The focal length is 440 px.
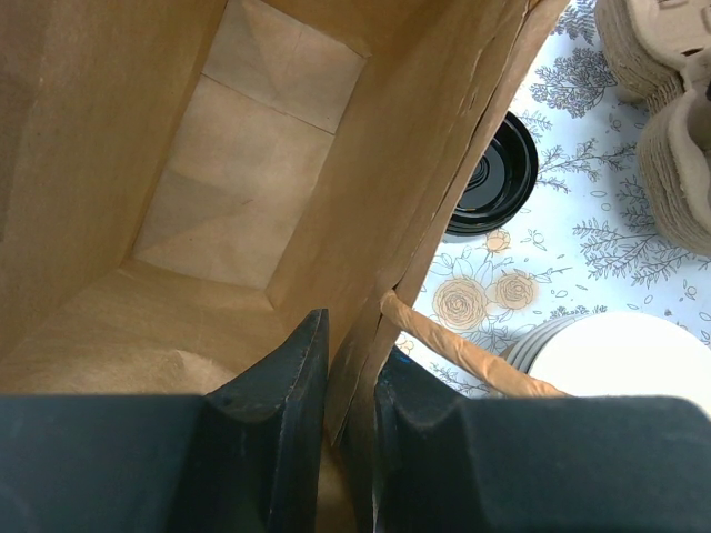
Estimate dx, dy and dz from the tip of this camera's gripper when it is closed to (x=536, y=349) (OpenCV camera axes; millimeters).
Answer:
(86, 17, 45)

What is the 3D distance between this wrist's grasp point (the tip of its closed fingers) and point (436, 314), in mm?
187

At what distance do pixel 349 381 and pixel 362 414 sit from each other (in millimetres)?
13

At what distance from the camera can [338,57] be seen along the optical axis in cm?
26.2

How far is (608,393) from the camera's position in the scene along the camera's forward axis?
18.8 cm

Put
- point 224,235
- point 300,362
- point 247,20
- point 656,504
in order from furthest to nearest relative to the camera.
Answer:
point 224,235
point 247,20
point 300,362
point 656,504

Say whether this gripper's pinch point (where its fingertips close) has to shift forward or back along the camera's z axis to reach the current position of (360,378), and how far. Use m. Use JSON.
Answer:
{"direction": "back", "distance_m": 0.041}

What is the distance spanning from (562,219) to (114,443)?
0.35m

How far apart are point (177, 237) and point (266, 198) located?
0.06 metres

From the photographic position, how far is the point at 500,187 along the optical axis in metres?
0.30

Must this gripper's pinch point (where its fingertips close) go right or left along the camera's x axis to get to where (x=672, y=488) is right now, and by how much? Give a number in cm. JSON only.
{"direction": "right", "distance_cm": 2.4}

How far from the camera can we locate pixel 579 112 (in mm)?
335

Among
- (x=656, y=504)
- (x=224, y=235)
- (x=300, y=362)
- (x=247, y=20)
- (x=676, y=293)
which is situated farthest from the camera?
(x=676, y=293)

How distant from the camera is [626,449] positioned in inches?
1.22

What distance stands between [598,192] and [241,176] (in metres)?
0.26

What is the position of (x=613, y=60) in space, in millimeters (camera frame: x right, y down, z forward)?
(181, -142, 291)

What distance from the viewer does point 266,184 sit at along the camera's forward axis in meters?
0.29

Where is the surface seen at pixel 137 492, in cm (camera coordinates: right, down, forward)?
(-1.4, 1.5, 2.9)

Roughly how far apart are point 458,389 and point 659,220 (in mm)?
170

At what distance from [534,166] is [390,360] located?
24.8cm

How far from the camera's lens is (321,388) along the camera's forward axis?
10.9 cm

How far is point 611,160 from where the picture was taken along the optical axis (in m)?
0.33

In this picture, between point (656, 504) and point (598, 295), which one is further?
point (598, 295)

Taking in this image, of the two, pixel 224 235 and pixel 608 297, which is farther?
pixel 608 297

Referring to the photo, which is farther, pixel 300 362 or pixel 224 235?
pixel 224 235

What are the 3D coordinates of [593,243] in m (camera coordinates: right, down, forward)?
(0.182, -0.020, 0.318)

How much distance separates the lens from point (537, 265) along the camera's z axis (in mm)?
320
